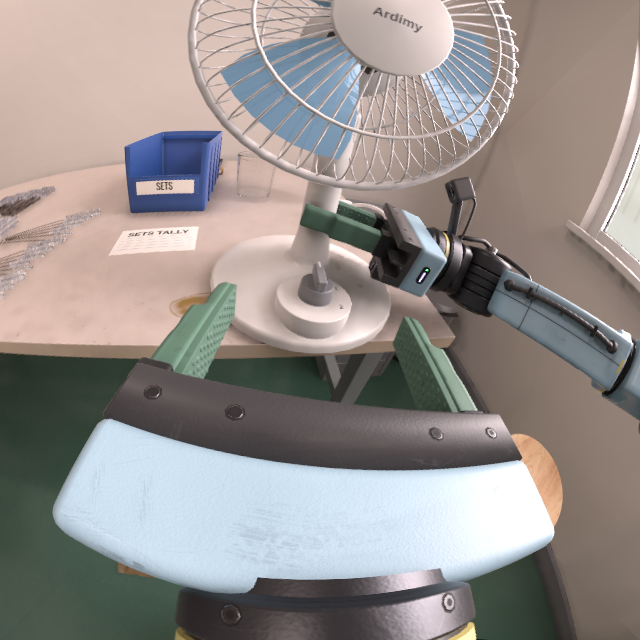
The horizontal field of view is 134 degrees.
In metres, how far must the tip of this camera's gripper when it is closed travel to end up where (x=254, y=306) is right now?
0.110

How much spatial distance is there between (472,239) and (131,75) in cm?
105.2

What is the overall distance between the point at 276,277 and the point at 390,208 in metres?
0.147

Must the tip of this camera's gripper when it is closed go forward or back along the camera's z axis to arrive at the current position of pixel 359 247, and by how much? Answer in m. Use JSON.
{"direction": "forward", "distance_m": 0.094}

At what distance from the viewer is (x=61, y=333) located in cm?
18.4

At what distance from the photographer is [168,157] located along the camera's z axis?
501mm

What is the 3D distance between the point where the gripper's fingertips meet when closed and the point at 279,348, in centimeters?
10.7

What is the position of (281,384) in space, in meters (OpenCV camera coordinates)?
(-0.152, 0.254, 1.048)

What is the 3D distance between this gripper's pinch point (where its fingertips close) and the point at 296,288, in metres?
0.103

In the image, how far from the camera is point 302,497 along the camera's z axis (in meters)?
0.042

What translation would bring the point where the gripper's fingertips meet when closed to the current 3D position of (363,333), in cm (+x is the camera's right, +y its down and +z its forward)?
(4.2, 1.5, 10.4)

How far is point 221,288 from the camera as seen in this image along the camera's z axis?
0.133m

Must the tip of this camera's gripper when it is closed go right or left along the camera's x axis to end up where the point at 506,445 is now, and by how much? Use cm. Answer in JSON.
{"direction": "right", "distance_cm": 5.5}

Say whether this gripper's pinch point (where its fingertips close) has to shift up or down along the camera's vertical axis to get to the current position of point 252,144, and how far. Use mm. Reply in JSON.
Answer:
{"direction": "up", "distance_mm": 127}

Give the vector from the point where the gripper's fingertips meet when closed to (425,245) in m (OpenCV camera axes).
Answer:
(0.093, -0.063, 0.070)

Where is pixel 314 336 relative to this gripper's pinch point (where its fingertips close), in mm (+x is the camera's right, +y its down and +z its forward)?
(-4, 17, 81)

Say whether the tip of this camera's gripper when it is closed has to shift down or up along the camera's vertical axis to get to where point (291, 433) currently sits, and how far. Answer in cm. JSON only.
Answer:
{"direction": "down", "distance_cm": 2.7}

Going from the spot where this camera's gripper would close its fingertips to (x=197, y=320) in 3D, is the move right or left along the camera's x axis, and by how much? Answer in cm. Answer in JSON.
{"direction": "left", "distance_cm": 5.0}

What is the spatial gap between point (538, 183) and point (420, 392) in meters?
1.159

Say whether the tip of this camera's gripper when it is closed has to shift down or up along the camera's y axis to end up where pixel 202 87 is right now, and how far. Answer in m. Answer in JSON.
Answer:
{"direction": "up", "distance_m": 0.162}
